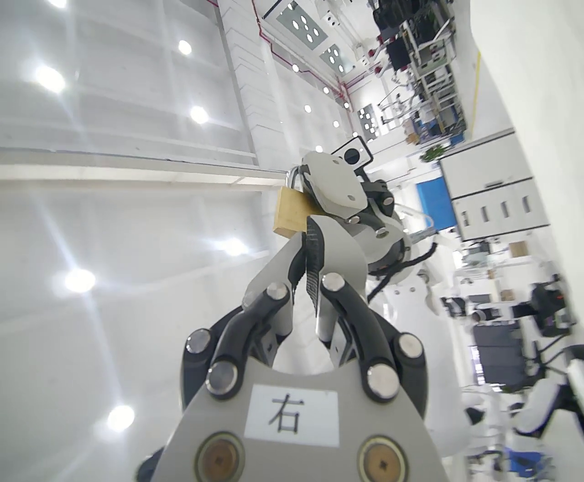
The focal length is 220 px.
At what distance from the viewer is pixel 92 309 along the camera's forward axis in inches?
120.52

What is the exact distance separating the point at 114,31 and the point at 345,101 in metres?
6.320

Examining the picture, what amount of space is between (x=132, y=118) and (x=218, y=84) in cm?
248.0

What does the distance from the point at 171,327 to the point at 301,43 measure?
333.72 inches

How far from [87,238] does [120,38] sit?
411.3 cm

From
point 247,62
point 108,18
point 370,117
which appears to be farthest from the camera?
point 370,117

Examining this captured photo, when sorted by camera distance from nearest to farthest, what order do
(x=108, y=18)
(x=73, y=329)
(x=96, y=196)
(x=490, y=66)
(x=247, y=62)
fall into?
(x=490, y=66)
(x=73, y=329)
(x=96, y=196)
(x=108, y=18)
(x=247, y=62)

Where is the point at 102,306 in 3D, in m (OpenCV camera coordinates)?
(-3.047, 1.251, 3.162)

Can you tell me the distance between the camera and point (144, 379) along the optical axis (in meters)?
3.276

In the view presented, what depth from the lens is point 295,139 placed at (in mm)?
6272

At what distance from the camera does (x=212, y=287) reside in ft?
14.466

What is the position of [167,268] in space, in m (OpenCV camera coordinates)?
(-2.396, 0.767, 3.938)

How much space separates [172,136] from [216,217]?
6.244 ft

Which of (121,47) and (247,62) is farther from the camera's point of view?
(247,62)

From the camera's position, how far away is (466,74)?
3.590m

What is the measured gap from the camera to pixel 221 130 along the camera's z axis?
17.235 feet

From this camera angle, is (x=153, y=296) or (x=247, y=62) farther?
(x=247, y=62)

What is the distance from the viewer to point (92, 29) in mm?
3645

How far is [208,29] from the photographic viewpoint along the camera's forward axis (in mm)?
5557

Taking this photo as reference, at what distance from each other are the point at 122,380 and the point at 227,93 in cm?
647.9

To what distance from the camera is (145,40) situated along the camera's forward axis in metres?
4.342

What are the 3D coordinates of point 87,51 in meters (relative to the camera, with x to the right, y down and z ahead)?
(-3.929, -3.244, 3.558)
